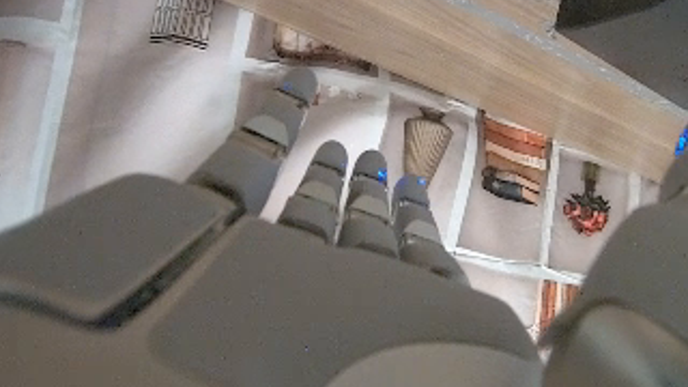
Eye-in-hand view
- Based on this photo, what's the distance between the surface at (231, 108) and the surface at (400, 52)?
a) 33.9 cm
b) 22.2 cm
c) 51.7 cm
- b)
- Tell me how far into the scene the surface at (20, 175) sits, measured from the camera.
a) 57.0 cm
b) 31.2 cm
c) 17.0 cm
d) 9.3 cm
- a)
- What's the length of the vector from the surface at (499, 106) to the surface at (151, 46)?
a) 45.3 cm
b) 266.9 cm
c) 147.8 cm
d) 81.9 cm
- a)
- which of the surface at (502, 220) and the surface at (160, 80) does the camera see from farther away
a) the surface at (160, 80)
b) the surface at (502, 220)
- b)
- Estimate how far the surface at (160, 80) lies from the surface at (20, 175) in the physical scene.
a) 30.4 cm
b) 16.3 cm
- b)
